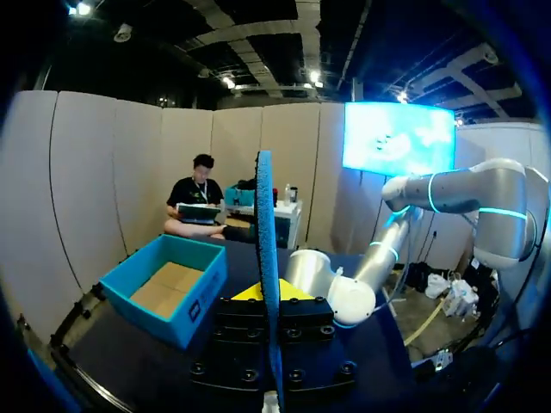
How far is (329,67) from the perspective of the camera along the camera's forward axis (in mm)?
3682

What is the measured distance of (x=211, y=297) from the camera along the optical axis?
20.66 inches

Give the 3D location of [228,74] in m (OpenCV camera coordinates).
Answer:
(-1.440, -4.337, 4.459)

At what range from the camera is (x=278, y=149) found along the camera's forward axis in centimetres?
213.0

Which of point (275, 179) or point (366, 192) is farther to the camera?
point (275, 179)

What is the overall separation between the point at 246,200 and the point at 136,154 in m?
1.440

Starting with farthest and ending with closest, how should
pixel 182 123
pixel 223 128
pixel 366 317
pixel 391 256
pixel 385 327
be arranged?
pixel 223 128, pixel 182 123, pixel 385 327, pixel 391 256, pixel 366 317

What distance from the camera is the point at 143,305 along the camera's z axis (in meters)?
0.435

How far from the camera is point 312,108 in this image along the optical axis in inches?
71.69

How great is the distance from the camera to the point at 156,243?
0.617m

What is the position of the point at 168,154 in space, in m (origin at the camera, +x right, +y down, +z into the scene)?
(-1.385, -0.741, 2.020)

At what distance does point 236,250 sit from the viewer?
882mm

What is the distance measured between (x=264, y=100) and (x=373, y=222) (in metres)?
5.909

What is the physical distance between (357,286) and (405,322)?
63.10 inches

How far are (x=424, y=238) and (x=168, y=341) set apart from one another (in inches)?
102.03

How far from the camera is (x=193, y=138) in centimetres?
221.9

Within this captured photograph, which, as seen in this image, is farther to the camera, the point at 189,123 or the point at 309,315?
the point at 189,123
